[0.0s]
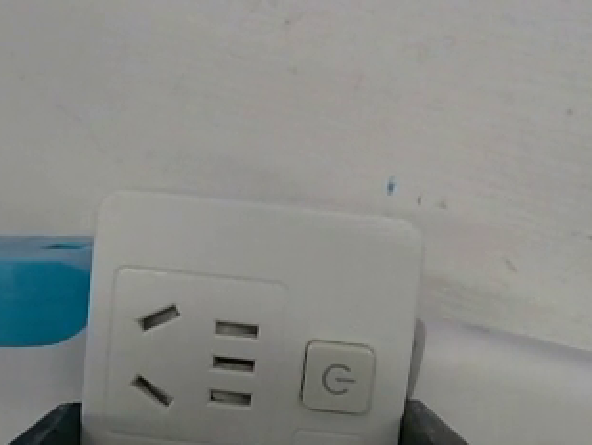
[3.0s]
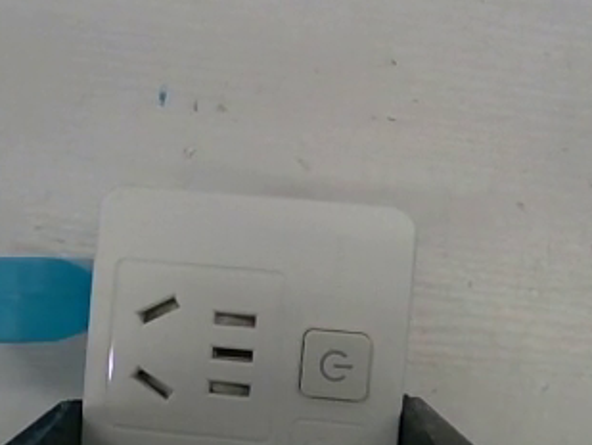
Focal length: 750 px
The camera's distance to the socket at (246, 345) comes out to 0.129 metres.
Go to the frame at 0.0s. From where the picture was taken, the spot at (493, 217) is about 0.252 metres away.
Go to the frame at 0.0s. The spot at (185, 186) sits 0.257 metres from the camera.
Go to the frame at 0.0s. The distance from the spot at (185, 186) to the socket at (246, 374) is 0.138 metres.
